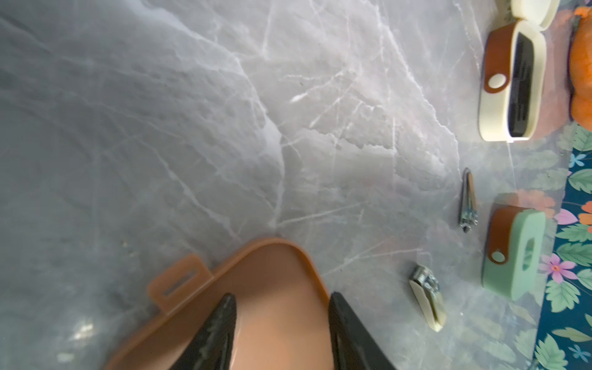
**Question:** hey, is the lid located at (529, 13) to the right of the gripper right now? (Y/N)
**Answer:** Y.

**Question:** To place the small clipper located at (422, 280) at the lid, would a person move it down or up in the picture?
**Answer:** up

**Question:** Quick one: is the gripper right or left of the small clipper in the frame?
**Answer:** left

